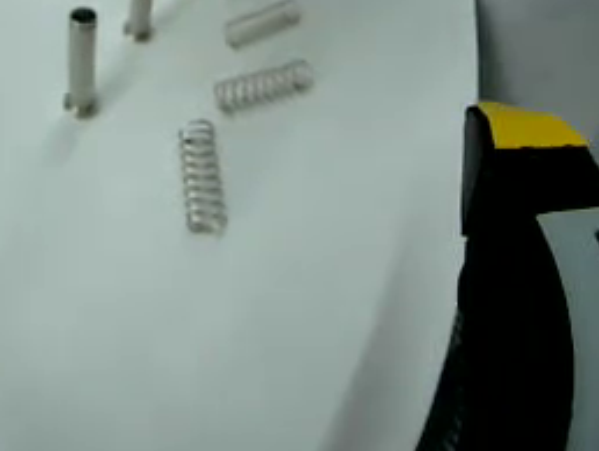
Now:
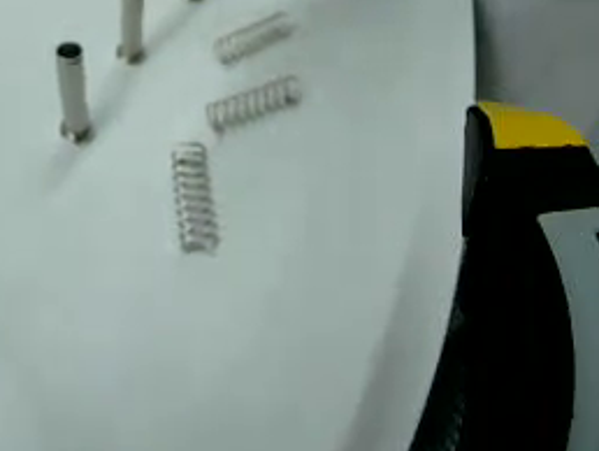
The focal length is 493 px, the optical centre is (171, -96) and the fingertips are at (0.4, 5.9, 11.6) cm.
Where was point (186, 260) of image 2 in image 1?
[192, 241]
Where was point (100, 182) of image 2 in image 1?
[106, 158]
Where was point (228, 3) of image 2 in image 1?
out of view
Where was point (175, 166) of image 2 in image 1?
[182, 145]
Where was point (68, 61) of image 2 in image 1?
[81, 27]
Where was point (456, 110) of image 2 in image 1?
[458, 108]
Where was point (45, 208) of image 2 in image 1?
[48, 181]
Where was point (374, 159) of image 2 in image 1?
[381, 147]
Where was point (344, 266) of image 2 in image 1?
[351, 252]
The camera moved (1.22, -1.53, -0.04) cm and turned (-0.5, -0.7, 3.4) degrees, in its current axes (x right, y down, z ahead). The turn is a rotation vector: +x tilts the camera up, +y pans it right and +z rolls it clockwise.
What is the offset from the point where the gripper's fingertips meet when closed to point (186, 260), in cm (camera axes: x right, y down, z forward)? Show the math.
In image 1: (192, 241)
Lens distortion: too large to triangulate
Estimated depth ~ 16.3 cm
Right of the camera ~ 0.6 cm
Down from the camera ~ 14.6 cm
Offset = (right, down, depth) - fingertips = (0.6, 14.6, 16.3) - (0.4, 5.9, 11.6) = (0.2, 8.7, 4.7) cm
If I closed now, would that point be between the fingertips? no
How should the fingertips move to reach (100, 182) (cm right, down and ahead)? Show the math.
In image 1: (106, 158)
Lens distortion: too large to triangulate
Estimated depth ~ 19.6 cm
Right of the camera ~ -3.2 cm
Down from the camera ~ 12.6 cm
Offset = (right, down, depth) - fingertips = (-3.2, 12.6, 19.6) - (0.4, 5.9, 11.6) = (-3.6, 6.7, 8.0) cm
If I closed now, would that point be between the fingertips? no
